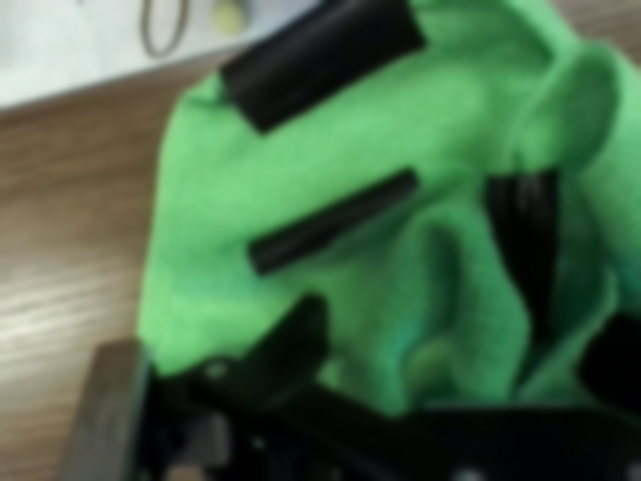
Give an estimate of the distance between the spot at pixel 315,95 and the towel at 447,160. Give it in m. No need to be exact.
About 0.04 metres, straight-line.
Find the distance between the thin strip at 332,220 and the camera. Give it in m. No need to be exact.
About 0.14 metres.
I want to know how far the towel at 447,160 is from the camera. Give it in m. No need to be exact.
0.14 metres, roughly.
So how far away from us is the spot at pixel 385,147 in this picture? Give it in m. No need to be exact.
I'd say 0.14 metres.
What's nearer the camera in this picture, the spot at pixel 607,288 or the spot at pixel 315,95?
The spot at pixel 607,288 is closer.
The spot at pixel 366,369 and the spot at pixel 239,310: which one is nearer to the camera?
The spot at pixel 366,369 is in front.
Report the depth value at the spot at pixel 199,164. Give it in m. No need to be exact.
Close to 0.15 metres.
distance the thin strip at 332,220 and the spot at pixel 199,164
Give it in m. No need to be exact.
Somewhere around 0.05 metres.
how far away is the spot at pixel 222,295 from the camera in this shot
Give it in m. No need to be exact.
It's roughly 0.16 metres from the lens.
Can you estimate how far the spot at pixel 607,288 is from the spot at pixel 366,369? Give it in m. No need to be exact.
I'd say 0.06 metres.
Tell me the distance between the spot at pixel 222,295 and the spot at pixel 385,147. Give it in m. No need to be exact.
Estimated: 0.07 metres.
